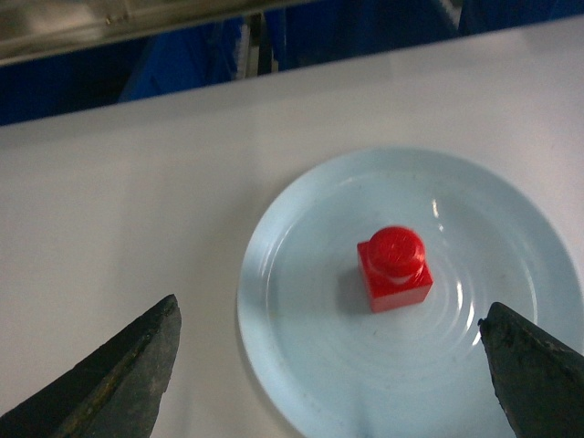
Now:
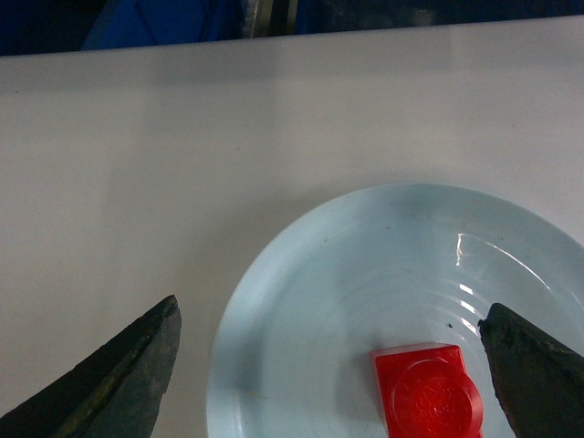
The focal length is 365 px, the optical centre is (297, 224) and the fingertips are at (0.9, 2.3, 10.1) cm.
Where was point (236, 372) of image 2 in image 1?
[259, 295]
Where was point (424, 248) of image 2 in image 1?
[388, 196]
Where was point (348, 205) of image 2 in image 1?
[327, 171]
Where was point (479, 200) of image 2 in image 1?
[421, 156]
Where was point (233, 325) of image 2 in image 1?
[253, 262]
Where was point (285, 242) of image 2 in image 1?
[285, 202]
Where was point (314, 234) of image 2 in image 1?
[306, 196]
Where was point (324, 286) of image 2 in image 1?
[318, 232]
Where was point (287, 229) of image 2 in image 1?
[284, 192]
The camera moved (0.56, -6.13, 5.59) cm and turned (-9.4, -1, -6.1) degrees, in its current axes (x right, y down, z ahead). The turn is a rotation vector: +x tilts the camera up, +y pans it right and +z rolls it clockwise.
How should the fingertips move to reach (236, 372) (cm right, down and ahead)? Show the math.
In image 1: (259, 295)
Lens distortion: small
Without the rotation = (259, 295) rotated by (9.4, 1, 6.1) degrees = (262, 230)
Parallax in y = 230 - 372 = -142 px
Pixels from centre = 230 - 224 = 6 px
Depth = (focal length * move down - pixels from centre * move ahead) / parallax = (365 * (-6.13) - 6 * 5.59) / (-142) = (-2237.45 - 33.54) / (-142) = -2270.99 / (-142) = 16.0 cm
Right of the camera = (x - centre x) * depth / focal length = (236 - 297) * 16.0 / 365 = -2.7 cm
Down from the camera = (y - centre y) * depth / focal length = (372 - 224) * 16.0 / 365 = 6.5 cm
From the fingertips = (right, down, depth) - fingertips = (-2.7, 6.5, 16.0) - (0.9, 2.3, 10.1) = (-3.6, 4.2, 5.9) cm
Between the fingers? no
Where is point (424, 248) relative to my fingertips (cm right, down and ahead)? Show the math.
In image 1: (388, 196)
Lens distortion: small
Without the rotation = (388, 196) rotated by (9.4, 1, 6.1) degrees = (403, 145)
Parallax in y = 145 - 248 = -103 px
Pixels from centre = 145 - 224 = -79 px
Depth = (focal length * move down - pixels from centre * move ahead) / parallax = (365 * (-6.13) - (-79) * 5.59) / (-103) = (-2237.45 - (-441.61)) / (-103) = -1795.84 / (-103) = 17.4 cm
Right of the camera = (x - centre x) * depth / focal length = (424 - 297) * 17.4 / 365 = 6.1 cm
Down from the camera = (y - centre y) * depth / focal length = (248 - 224) * 17.4 / 365 = 1.1 cm
From the fingertips = (right, down, depth) - fingertips = (6.1, 1.1, 17.4) - (0.9, 2.3, 10.1) = (5.2, -1.2, 7.3) cm
Between the fingers? no
